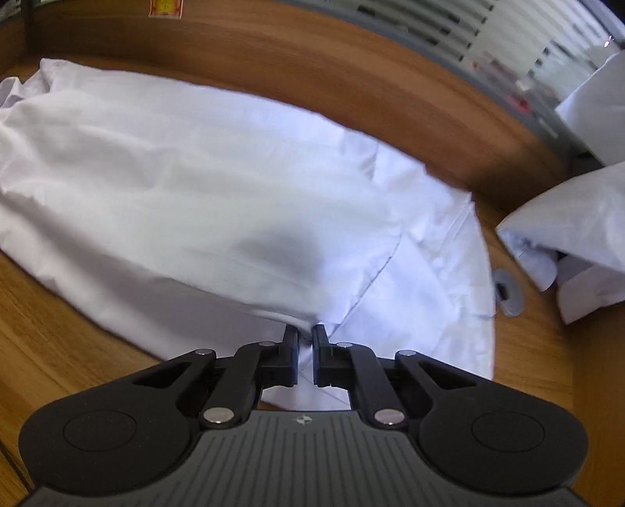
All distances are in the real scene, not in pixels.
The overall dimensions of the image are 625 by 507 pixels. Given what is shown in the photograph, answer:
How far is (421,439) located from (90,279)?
190 mm

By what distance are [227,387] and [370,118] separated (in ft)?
1.17

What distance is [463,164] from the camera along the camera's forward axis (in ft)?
1.08

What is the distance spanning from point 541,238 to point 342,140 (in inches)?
10.68

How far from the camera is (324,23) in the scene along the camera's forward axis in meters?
0.25

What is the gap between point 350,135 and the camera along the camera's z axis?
29.6 cm

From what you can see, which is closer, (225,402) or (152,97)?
(225,402)

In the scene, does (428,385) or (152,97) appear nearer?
(428,385)

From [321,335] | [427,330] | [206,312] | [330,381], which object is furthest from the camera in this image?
[427,330]

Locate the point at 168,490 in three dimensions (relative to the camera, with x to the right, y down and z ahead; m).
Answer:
(-0.022, 0.037, 0.033)

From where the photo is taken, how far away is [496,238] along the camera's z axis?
0.31 metres

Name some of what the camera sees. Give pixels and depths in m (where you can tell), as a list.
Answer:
- white shirt (219, 194)
- small grey ring (507, 294)
- wall panel (351, 78): 0.296 m

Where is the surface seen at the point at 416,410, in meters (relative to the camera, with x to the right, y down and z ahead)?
(0.030, 0.039, 0.065)

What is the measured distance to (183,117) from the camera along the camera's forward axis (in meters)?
0.26

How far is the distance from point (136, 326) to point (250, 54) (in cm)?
34.6

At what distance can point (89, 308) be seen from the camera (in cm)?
14.7

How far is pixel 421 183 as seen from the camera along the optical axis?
284 mm

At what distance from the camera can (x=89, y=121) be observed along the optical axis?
0.704 ft
